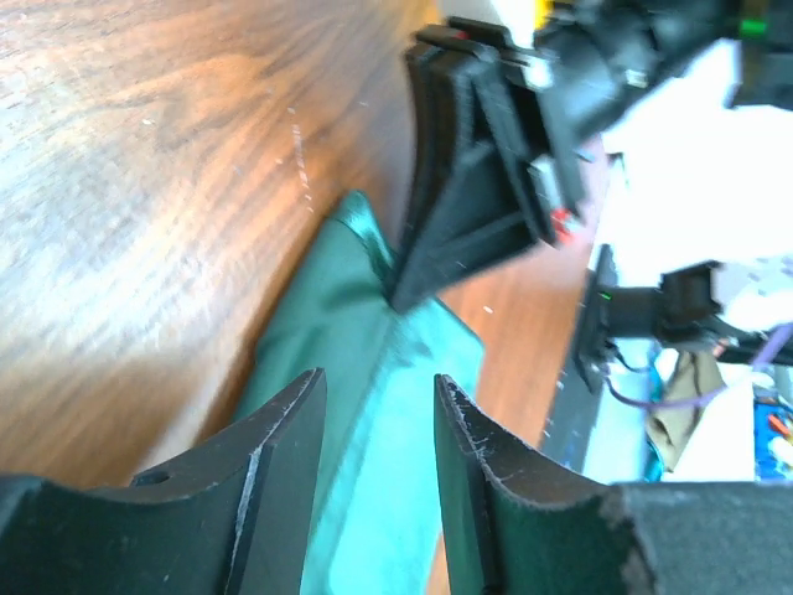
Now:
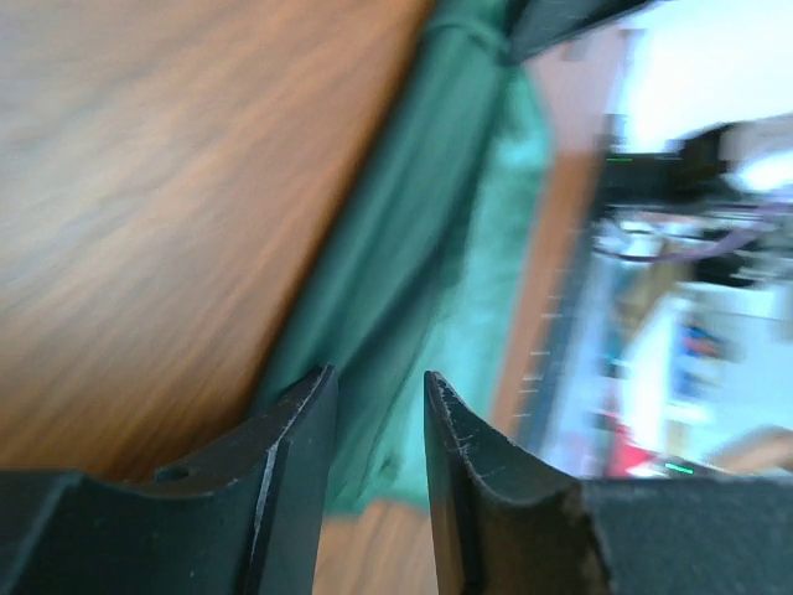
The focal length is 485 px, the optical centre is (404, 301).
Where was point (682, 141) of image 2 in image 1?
[664, 278]
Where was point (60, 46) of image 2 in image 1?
out of view
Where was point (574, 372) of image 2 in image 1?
hidden
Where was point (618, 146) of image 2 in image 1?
[609, 280]
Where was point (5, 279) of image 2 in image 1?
out of view
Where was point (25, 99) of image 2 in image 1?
out of view
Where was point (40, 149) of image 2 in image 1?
out of view
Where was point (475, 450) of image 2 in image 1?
on the gripper
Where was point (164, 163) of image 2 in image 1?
out of view
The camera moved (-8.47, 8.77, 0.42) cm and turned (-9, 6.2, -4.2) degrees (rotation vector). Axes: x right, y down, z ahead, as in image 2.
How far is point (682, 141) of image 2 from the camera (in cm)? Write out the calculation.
Same point in image 1: (664, 278)
Lens distortion: small
Corrected for the turn = (664, 278) rotated by (9, -6.2, 4.2) degrees = (607, 220)
Disparity in y = 220 − 141 = 79 px
Pixels from centre = 220 − 301 = -81 px
Depth = (focal length × move down − pixels from centre × move ahead) / disparity = (485 × 8.77 − (-81) × 0.42) / 79 = (4253.45 − (-34.02)) / 79 = 4287.47 / 79 = 54.3 cm
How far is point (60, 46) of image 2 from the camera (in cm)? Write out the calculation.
Same point in image 1: out of view, so can't triangulate
Depth ≈ 8.2 cm
